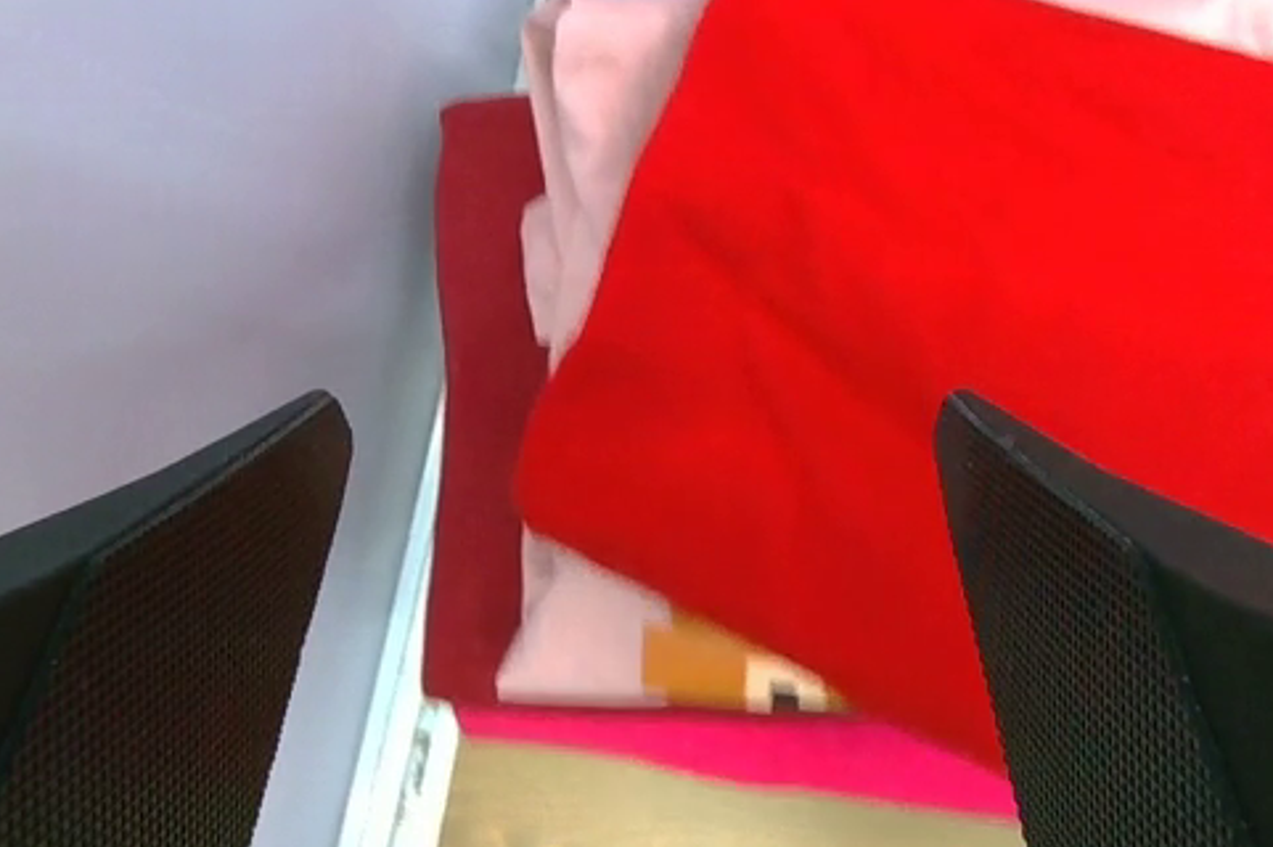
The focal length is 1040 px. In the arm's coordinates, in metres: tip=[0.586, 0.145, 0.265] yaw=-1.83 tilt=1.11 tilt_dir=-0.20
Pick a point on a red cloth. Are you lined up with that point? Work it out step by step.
Red cloth: pixel (1229, 271)
Spot straight below the gripper: (707, 459)
Offset right in the image ≈ 0.123 m
Offset up in the image ≈ 0.042 m
Image right, in the arm's axes = (cos(yaw), sin(yaw)) = (cos(-1.83), sin(-1.83)) = (-0.256, -0.967)
Image up, in the arm's axes = (-sin(yaw), cos(yaw)) = (0.967, -0.256)
Move = offset right · image right + offset up · image up = 0.123 · (-0.256, -0.967) + 0.042 · (0.967, -0.256) = (0.009, -0.130) m
New position = tip + move = (0.586, 0.145) + (0.009, -0.130) = (0.595, 0.015) m
Length of the move = √(0.009² + (-0.130)²) = 0.130 m
Lined up (within 0.02 m)? 0.130 ≥ 0.02, so no
